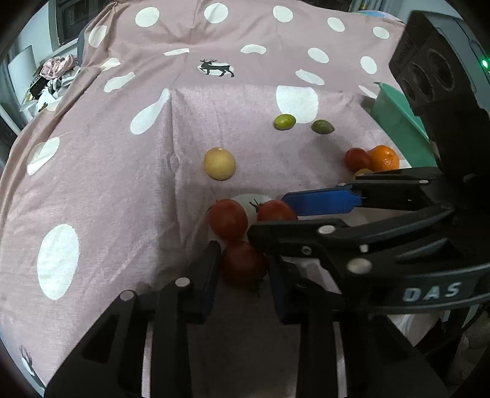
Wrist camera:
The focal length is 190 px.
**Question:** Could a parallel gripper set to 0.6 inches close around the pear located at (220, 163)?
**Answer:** no

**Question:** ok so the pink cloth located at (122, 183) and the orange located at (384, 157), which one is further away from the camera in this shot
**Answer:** the orange

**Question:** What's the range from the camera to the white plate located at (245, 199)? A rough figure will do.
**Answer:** around 15 centimetres

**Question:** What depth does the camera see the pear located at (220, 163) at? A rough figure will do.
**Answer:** around 15 centimetres

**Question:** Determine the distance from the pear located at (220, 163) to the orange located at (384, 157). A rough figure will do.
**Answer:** around 18 centimetres

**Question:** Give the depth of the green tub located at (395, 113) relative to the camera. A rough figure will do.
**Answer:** around 17 centimetres

